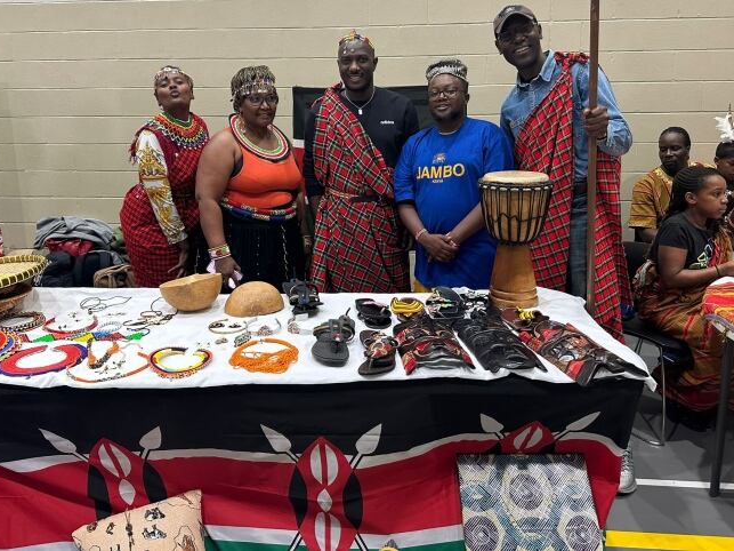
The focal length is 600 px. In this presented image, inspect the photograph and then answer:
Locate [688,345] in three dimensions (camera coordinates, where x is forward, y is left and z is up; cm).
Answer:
(256, -137, -30)

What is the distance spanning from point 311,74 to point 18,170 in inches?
88.8

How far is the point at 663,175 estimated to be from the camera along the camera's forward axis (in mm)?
3636

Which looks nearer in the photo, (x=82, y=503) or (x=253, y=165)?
(x=82, y=503)

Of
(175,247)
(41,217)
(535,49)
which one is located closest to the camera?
(535,49)

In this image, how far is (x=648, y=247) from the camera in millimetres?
3069

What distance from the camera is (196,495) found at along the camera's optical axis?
5.09 ft

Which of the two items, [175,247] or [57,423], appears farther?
[175,247]

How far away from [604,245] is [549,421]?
971 millimetres

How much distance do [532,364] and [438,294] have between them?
511 millimetres

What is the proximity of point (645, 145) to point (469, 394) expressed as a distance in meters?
3.27

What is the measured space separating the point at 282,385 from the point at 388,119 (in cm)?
139

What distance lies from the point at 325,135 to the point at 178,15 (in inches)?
86.9

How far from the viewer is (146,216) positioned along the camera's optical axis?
2734 mm

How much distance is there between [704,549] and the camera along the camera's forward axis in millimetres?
1927

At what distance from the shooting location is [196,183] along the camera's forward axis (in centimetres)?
240

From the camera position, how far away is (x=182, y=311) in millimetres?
1923

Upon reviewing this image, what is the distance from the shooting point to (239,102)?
237cm

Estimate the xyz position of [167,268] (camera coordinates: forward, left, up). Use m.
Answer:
(2.79, 0.94, 0.03)

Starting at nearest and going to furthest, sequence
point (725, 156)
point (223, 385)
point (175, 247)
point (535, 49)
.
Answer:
point (223, 385), point (535, 49), point (175, 247), point (725, 156)

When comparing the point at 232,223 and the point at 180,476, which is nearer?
the point at 180,476

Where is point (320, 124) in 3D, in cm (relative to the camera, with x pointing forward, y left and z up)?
(249, 20, 63)

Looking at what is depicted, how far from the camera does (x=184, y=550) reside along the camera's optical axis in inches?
57.8
